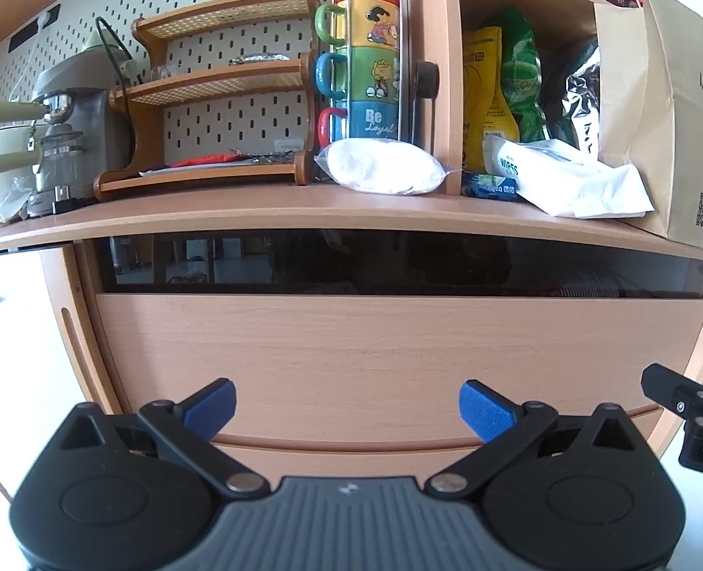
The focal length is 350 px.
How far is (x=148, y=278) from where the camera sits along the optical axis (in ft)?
0.910

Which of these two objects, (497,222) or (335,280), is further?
(335,280)

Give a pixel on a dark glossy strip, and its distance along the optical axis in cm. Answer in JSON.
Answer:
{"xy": [358, 264], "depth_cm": 26.9}

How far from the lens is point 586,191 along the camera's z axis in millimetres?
211

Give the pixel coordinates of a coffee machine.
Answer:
[64, 129]

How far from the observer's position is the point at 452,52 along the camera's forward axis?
0.894 feet

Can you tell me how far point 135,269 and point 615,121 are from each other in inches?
20.26

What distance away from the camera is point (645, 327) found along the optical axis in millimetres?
276

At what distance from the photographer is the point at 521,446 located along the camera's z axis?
0.067 m

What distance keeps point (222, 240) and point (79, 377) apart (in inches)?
8.79

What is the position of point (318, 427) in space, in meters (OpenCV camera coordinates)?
(-0.031, 0.134, 0.309)

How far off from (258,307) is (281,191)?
11.2 cm

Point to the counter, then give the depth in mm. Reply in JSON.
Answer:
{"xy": [265, 213], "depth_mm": 211}

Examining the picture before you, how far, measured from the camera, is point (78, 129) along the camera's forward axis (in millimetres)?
361

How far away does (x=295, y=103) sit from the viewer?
0.499m

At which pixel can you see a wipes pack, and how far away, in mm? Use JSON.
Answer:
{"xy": [559, 176], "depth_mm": 225}

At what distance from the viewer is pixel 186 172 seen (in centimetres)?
35.9

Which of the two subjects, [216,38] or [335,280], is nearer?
[335,280]

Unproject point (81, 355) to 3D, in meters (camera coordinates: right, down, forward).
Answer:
(-0.268, 0.067, 0.263)

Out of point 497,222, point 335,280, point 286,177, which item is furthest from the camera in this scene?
point 286,177

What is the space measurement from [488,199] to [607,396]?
26.4 centimetres

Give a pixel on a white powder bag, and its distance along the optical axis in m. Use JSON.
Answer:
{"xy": [382, 169], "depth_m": 0.278}
